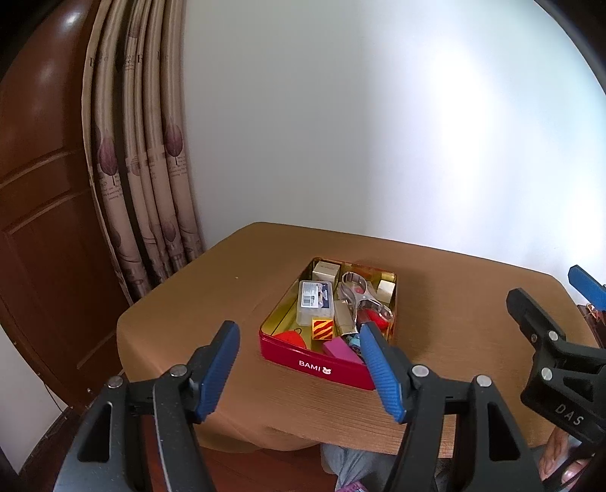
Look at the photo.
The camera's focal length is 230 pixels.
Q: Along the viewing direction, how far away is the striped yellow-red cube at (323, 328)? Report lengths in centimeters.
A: 32.8 cm
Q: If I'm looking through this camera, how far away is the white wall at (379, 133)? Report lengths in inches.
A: 21.7 in
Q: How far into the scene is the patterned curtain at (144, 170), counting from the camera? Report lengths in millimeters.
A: 691 mm
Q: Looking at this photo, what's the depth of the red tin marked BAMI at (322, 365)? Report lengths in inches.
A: 10.6 in
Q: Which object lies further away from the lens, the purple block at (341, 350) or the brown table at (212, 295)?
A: The brown table
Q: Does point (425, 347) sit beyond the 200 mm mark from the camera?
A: Yes
